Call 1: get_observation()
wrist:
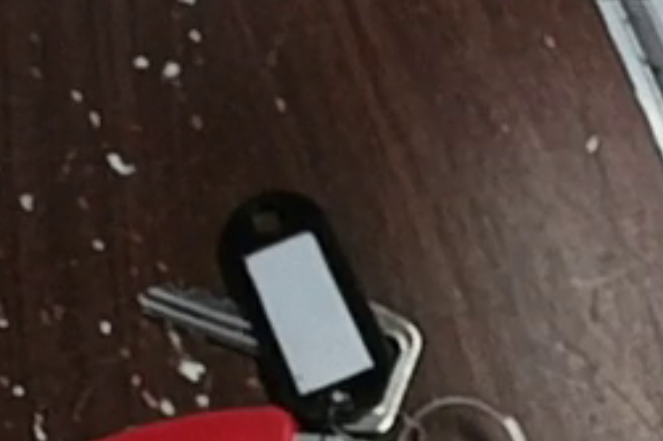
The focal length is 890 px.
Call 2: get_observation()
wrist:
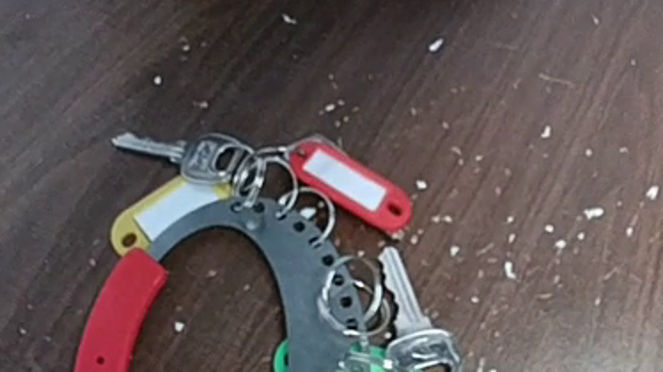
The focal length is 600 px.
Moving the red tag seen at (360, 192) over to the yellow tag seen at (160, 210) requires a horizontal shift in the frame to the left.
